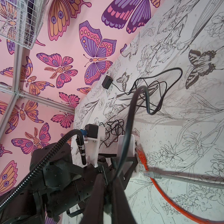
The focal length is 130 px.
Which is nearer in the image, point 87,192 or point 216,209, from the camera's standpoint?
point 216,209

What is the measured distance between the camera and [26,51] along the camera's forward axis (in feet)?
1.880

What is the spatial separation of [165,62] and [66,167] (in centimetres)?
34.2

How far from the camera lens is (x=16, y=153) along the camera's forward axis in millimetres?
674

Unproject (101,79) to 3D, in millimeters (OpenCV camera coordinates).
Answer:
(-60, -164, 682)

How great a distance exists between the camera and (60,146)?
205mm

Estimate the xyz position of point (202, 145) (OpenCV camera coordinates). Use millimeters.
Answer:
(160, 55, 233)

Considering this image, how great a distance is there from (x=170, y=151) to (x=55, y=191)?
9.52 inches

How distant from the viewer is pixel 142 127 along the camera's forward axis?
358 millimetres

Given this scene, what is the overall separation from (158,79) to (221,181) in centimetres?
24.4

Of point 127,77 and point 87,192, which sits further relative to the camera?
point 127,77

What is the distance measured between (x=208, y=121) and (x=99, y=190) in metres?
0.243

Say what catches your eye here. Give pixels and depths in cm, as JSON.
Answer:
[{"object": "orange plug", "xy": [142, 159], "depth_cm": 32.2}]

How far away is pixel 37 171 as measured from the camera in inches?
7.26

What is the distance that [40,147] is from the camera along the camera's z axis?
0.755 meters

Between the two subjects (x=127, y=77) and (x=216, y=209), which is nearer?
(x=216, y=209)

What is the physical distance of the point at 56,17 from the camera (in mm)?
466

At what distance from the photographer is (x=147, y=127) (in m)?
0.342
